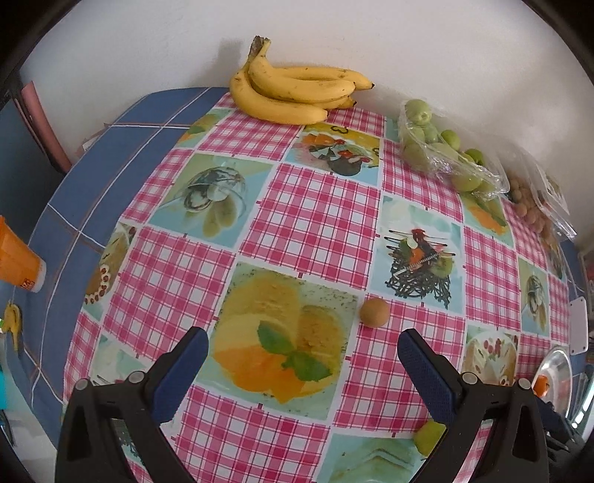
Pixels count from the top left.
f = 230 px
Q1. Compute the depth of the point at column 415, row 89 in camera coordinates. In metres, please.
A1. 0.271 metres

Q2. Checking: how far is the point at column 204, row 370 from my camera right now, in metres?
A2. 0.166 metres

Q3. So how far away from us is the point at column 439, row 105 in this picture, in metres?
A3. 0.276 metres

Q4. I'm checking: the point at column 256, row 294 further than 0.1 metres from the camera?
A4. yep

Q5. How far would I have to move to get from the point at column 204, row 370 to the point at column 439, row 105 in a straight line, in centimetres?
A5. 50.3 centimetres

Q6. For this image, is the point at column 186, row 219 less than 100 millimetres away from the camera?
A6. nope

